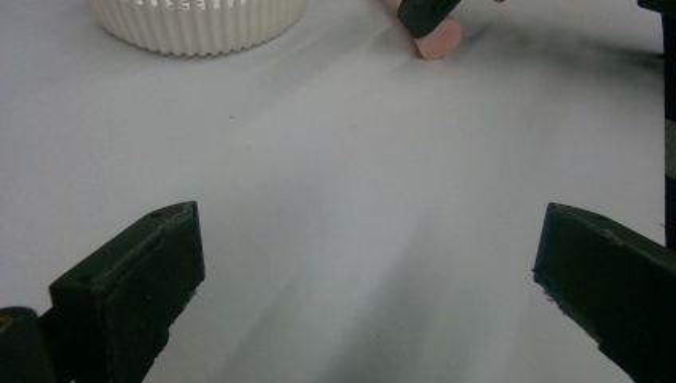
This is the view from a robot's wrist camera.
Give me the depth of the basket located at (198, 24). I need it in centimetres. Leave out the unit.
19
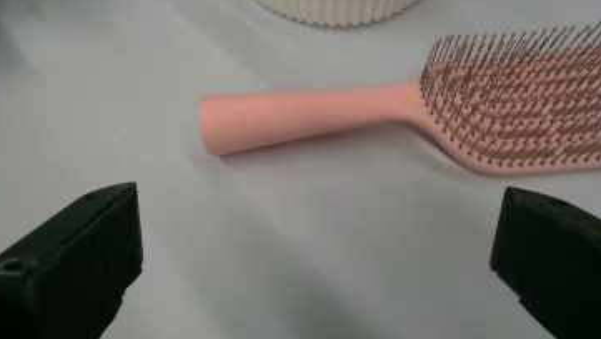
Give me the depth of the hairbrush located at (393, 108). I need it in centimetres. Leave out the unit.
17
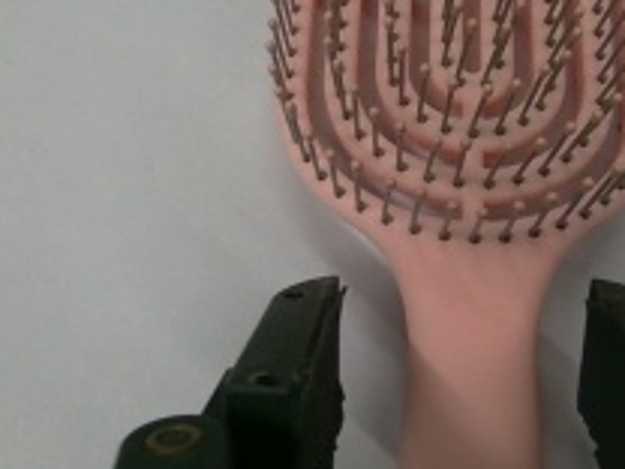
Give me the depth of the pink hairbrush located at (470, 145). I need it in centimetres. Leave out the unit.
11
